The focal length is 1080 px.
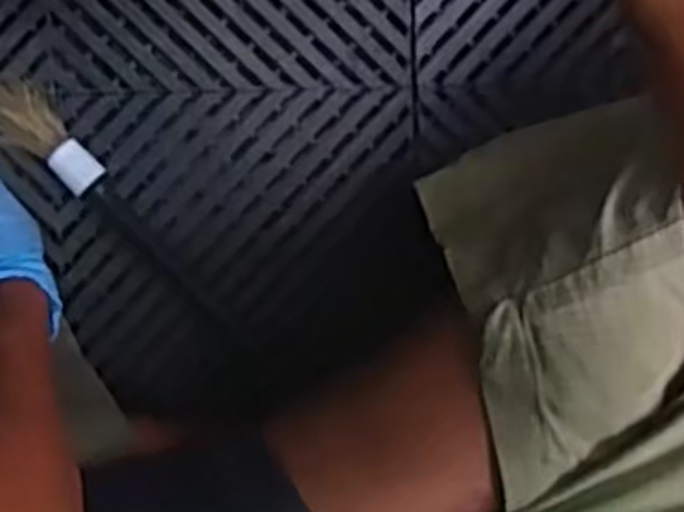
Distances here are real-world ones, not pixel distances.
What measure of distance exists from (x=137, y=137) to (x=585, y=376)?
0.272 m

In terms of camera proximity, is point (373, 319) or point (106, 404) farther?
point (373, 319)

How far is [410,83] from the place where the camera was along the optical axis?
23.91 inches

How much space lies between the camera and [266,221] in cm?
59.9

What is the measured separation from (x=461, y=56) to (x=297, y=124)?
0.099 metres

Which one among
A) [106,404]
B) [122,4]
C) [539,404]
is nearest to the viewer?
[539,404]

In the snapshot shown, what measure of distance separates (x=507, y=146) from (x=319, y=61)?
117 millimetres

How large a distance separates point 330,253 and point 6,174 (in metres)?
0.181

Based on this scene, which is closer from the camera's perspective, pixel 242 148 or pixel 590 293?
pixel 590 293

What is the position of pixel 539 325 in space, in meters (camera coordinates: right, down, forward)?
(0.087, 0.031, 0.481)

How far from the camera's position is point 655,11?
0.269 meters

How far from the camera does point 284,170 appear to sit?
0.601 meters

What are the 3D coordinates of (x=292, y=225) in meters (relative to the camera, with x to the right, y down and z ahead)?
(-0.028, -0.017, 0.600)

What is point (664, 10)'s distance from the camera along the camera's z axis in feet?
0.880

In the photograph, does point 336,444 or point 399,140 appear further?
point 399,140

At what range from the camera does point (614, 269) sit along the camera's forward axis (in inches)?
18.79

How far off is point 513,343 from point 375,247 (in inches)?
5.44

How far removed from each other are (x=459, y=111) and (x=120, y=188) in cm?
19.2

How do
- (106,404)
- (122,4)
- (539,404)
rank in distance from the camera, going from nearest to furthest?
(539,404)
(106,404)
(122,4)

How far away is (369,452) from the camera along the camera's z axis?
48.4 centimetres

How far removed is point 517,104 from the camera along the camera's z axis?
0.611 m

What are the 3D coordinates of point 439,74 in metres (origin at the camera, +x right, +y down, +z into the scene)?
(0.054, -0.100, 0.610)

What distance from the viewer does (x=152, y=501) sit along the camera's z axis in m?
0.489
